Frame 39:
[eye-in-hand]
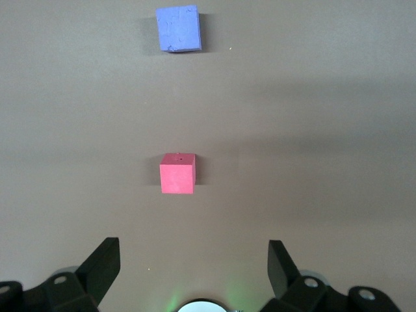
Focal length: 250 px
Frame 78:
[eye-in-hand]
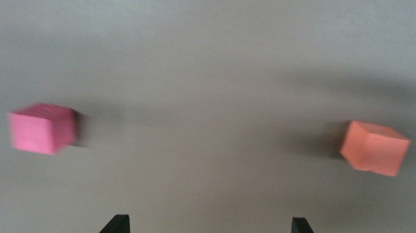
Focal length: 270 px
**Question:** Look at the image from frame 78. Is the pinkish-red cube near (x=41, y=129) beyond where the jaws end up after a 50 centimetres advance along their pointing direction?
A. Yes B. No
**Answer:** B. No

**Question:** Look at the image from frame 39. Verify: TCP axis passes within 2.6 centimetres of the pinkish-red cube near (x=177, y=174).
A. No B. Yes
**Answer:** A. No

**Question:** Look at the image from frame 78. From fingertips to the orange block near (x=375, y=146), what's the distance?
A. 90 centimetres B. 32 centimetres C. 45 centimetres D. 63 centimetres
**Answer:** B. 32 centimetres

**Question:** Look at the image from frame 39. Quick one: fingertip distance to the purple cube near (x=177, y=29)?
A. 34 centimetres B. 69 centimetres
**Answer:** A. 34 centimetres

